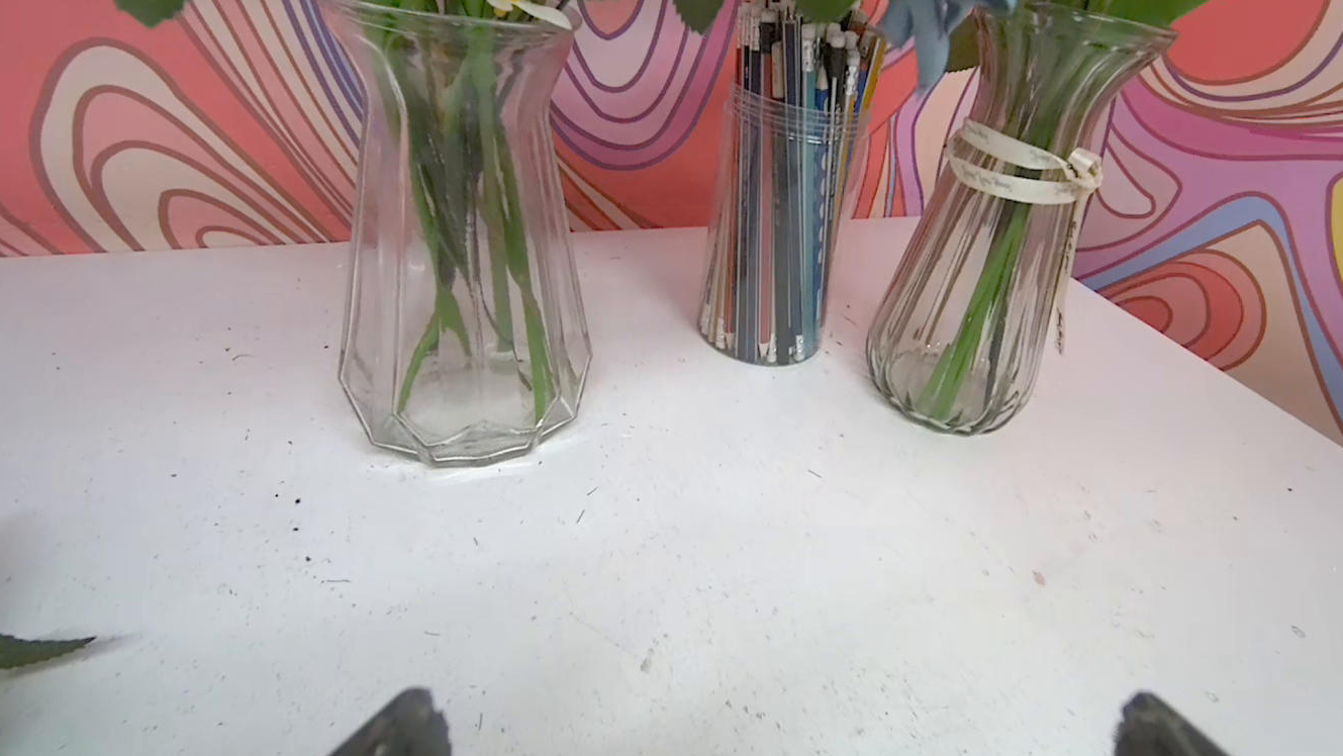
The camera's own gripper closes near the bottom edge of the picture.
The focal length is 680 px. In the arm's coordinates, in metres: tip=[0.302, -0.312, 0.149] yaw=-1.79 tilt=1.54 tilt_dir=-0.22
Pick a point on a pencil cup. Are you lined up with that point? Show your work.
Pencil cup: pixel (780, 219)
Going straight down, the gripper lands: below the picture
Error right in the picture ≈ 0.015 m
Error up in the picture ≈ 0.311 m
Picture right, in the arm's axes = (cos(yaw), sin(yaw)) = (cos(-1.79), sin(-1.79)) = (-0.217, -0.976)
Picture up, in the arm's axes = (-sin(yaw), cos(yaw)) = (0.976, -0.217)
Move = error right × picture right + error up × picture up = 0.015 × (-0.217, -0.976) + 0.311 × (0.976, -0.217) = (0.300, -0.082) m
Target = tip + move = (0.302, -0.312) + (0.300, -0.082) = (0.602, -0.394) m
Distance to move = √(0.300² + (-0.082)²) = 0.311 m
Lined up (within 0.02 m)? 0.311 ≥ 0.02, so no
